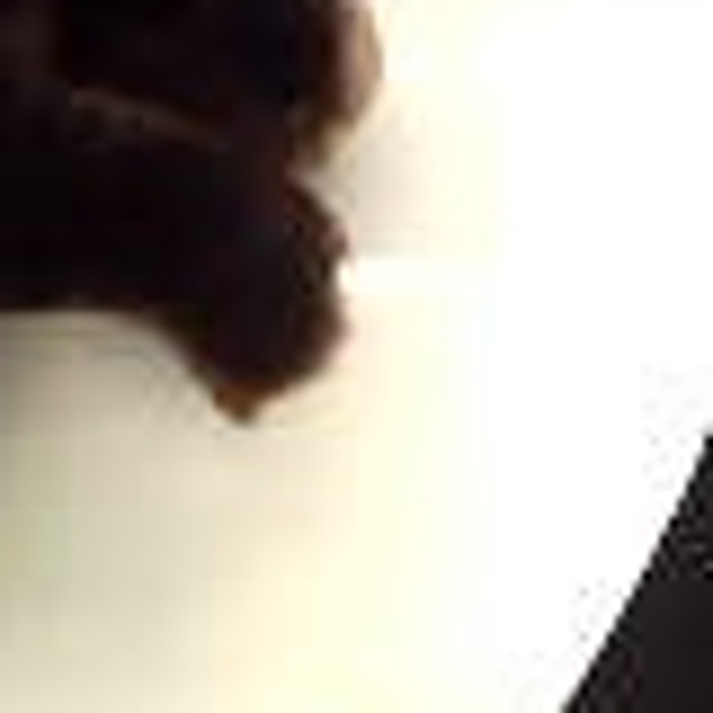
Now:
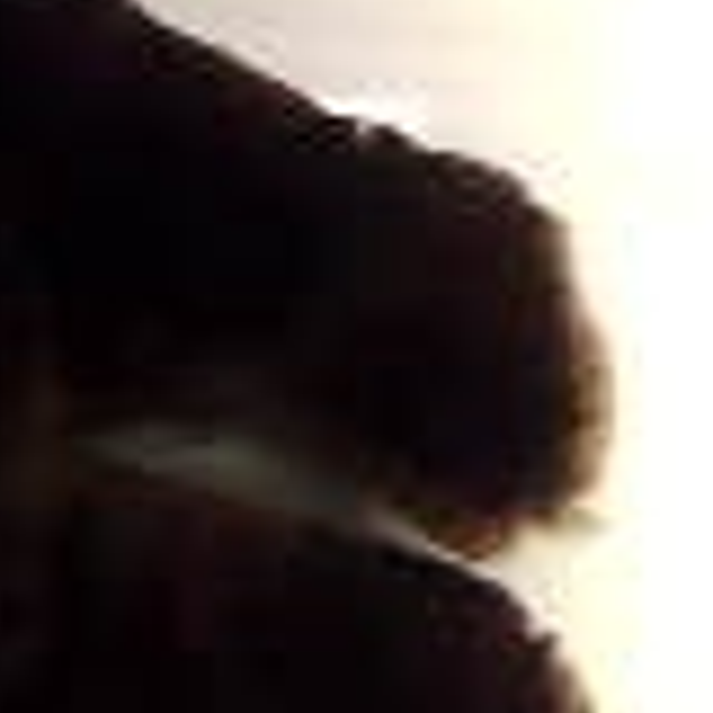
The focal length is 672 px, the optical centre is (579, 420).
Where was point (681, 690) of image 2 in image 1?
[483, 343]
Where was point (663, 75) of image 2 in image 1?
out of view
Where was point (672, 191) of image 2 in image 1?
out of view
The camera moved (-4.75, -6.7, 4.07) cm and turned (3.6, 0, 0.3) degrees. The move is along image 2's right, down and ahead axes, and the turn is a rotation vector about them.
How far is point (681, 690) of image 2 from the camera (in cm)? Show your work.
In image 1: (483, 343)
Lens distortion: too large to triangulate
Depth ≈ 13.7 cm
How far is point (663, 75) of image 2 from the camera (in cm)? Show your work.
In image 1: out of view, so can't triangulate
Depth ≈ 14.4 cm
